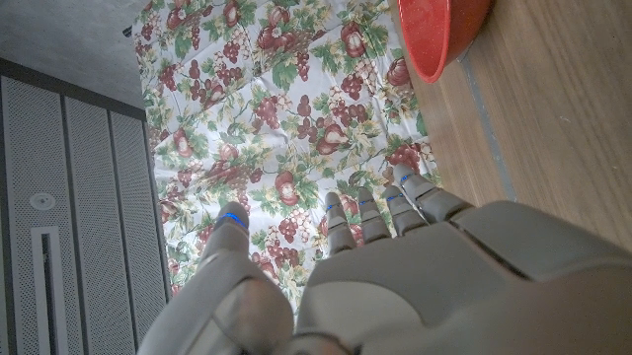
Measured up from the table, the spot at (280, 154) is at 15.3 inches.
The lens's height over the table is 5.4 inches.
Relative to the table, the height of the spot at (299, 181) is 13.1 inches.
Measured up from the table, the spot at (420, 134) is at 0.6 inches.
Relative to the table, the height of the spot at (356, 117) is 5.9 inches.
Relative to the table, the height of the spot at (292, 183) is 14.0 inches.
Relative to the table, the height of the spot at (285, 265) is 17.2 inches.
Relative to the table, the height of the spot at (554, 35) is 0.0 inches.
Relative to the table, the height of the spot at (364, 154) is 6.1 inches.
